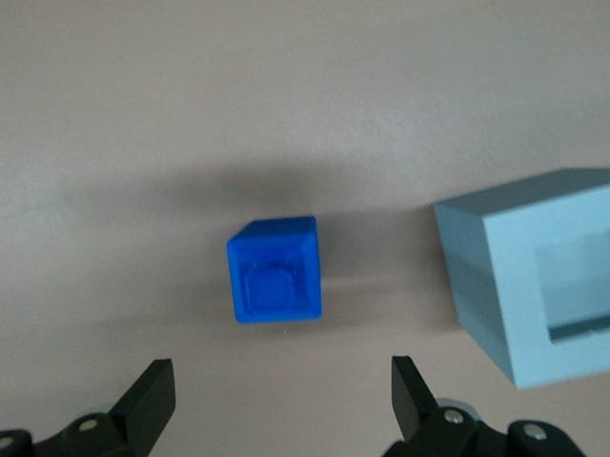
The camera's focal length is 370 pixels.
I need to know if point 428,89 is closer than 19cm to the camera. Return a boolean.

False

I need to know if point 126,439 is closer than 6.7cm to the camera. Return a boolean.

False

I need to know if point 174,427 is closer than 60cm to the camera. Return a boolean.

True

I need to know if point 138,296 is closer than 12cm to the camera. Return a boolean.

False

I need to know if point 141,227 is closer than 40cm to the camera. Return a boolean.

True

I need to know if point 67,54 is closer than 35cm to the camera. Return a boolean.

True

